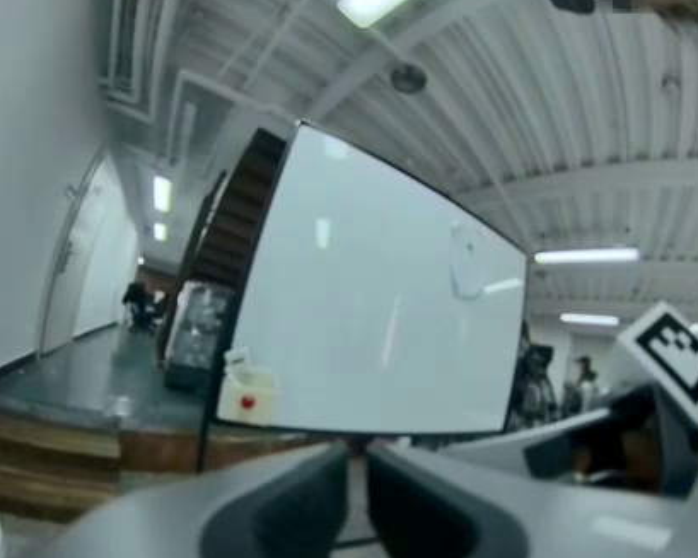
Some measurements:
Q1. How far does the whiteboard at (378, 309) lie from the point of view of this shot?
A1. 72.5cm.

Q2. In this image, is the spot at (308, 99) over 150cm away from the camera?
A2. yes

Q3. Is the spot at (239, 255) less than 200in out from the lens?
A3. yes

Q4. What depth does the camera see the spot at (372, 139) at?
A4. Roughly 222.7cm.

